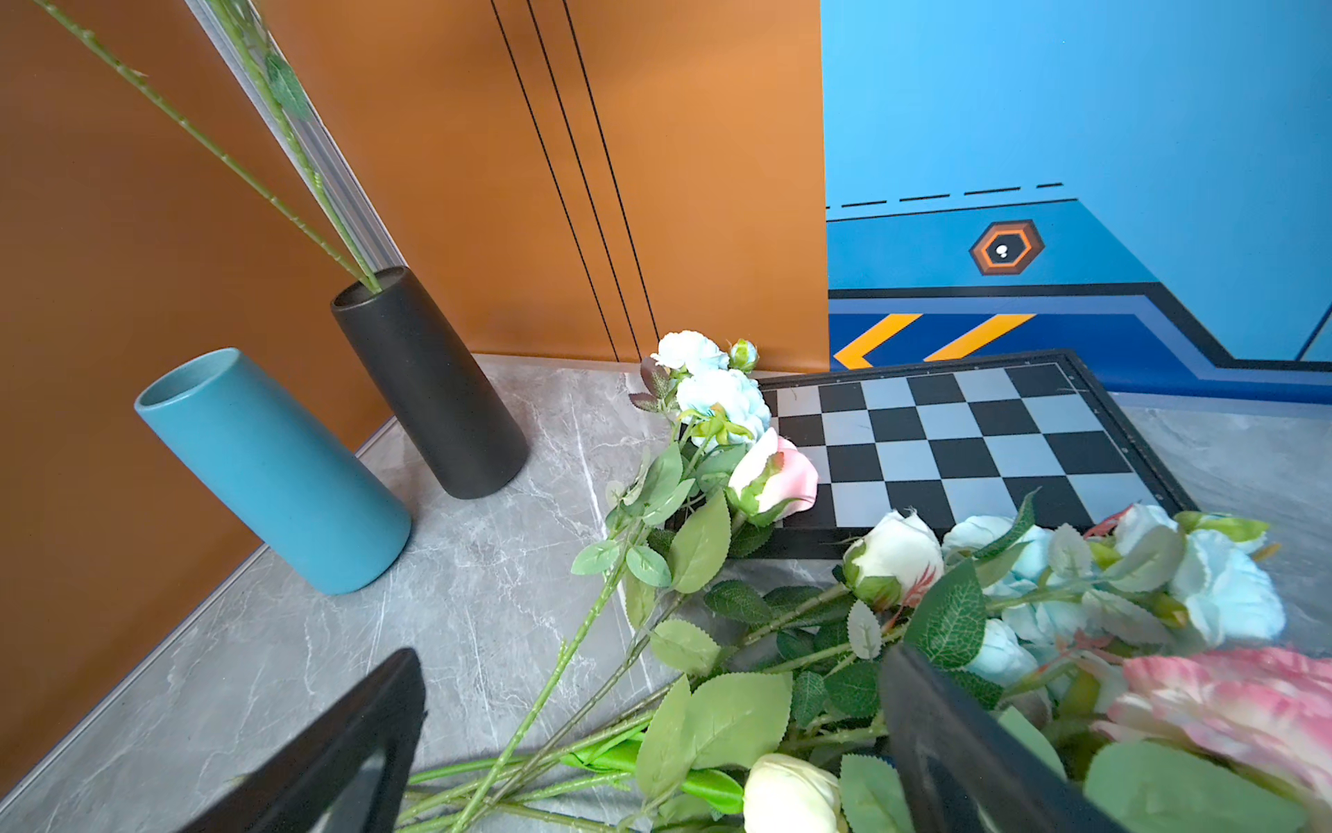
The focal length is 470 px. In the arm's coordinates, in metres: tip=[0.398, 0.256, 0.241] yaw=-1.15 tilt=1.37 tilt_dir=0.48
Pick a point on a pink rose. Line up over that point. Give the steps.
Pink rose: at (774, 475)
Where the gripper would land: below the picture
Gap right in the picture ≈ 0.041 m
Gap up in the picture ≈ 0.173 m
Picture right, in the arm's axes = (cos(yaw), sin(yaw)) = (cos(-1.15), sin(-1.15)) = (0.408, -0.913)
Picture up, in the arm's axes = (-sin(yaw), cos(yaw)) = (0.913, 0.408)
Move = gap right · picture right + gap up · picture up = 0.041 · (0.408, -0.913) + 0.173 · (0.913, 0.408) = (0.175, 0.033) m
Goal = tip + move = (0.398, 0.256) + (0.175, 0.033) = (0.573, 0.289) m
Length of the move = √(0.175² + 0.033²) = 0.178 m
Lined up to begin with (within 0.02 m)? 0.178 ≥ 0.02, so no
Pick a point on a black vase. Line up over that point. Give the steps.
Black vase: at (465, 432)
Where the gripper would land: below the picture
Gap right in the picture ≈ -0.225 m
Gap up in the picture ≈ 0.286 m
Picture right, in the arm's axes = (cos(yaw), sin(yaw)) = (cos(-1.15), sin(-1.15)) = (0.408, -0.913)
Picture up, in the arm's axes = (-sin(yaw), cos(yaw)) = (0.913, 0.408)
Move = gap right · picture right + gap up · picture up = -0.225 · (0.408, -0.913) + 0.286 · (0.913, 0.408) = (0.169, 0.322) m
Goal = tip + move = (0.398, 0.256) + (0.169, 0.322) = (0.567, 0.578) m
Length of the move = √(0.169² + 0.322²) = 0.364 m
Lined up to begin with (within 0.02 m)? 0.364 ≥ 0.02, so no
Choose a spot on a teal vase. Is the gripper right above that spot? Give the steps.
Teal vase: at (252, 443)
Where the gripper would land: below the picture
Gap right in the picture ≈ -0.327 m
Gap up in the picture ≈ 0.210 m
Picture right, in the arm's axes = (cos(yaw), sin(yaw)) = (cos(-1.15), sin(-1.15)) = (0.408, -0.913)
Picture up, in the arm's axes = (-sin(yaw), cos(yaw)) = (0.913, 0.408)
Move = gap right · picture right + gap up · picture up = -0.327 · (0.408, -0.913) + 0.210 · (0.913, 0.408) = (0.058, 0.384) m
Goal = tip + move = (0.398, 0.256) + (0.058, 0.384) = (0.456, 0.640) m
Length of the move = √(0.058² + 0.384²) = 0.388 m
Lined up (within 0.02 m)? 0.388 ≥ 0.02, so no
